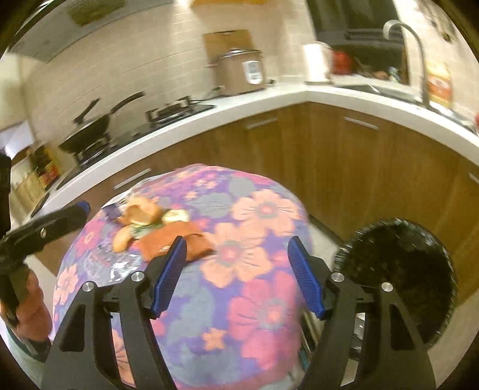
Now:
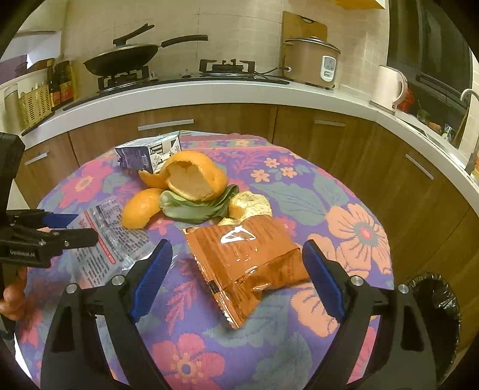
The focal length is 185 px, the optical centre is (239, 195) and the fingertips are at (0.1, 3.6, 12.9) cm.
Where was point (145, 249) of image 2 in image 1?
[125, 258]
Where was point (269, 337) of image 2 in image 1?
[187, 290]
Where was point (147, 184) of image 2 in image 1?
[123, 224]
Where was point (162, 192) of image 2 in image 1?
[131, 226]
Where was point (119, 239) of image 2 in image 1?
[112, 257]
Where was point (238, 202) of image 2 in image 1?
[167, 218]
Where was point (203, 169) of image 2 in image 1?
[143, 206]
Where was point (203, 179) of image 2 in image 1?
[144, 212]
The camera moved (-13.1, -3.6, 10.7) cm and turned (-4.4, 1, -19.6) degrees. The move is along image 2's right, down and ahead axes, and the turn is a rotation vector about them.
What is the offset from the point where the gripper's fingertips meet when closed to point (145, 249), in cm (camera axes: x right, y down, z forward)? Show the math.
Match in image 1: (125, 258)
Lens distortion: large, but it has little effect on this depth
Corrected for the turn = (125, 258) rotated by (4.4, -1, 19.6) degrees = (110, 202)
Shift in y = 202 - 249 = -47 px
Pixels from centre = 202 - 195 = 7 px
Depth = (focal length × move down - pixels from centre × move ahead) / shift = (185 × (-3.6) - 7 × 10.7) / (-47) = (-666 - 74.9) / (-47) = -740.9 / (-47) = 15.8 cm
Right of the camera ≈ -9.1 cm
Down from the camera ≈ 5.3 cm
From the fingertips = (right, down, depth) - fingertips = (-9.1, 5.3, 15.8) - (0.1, 3.6, 12.9) = (-9.2, 1.7, 2.9) cm
Would closing now pinch that exact spot? no
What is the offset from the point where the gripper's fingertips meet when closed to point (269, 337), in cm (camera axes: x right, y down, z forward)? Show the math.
Match in image 1: (187, 290)
Lens distortion: too large to triangulate
Estimated depth ≈ 11.5 cm
Right of the camera ≈ 2.4 cm
Down from the camera ≈ 11.4 cm
From the fingertips = (right, down, depth) - fingertips = (2.4, 11.4, 11.5) - (0.1, 3.6, 12.9) = (2.3, 7.8, -1.4) cm
Would closing now pinch that exact spot? no
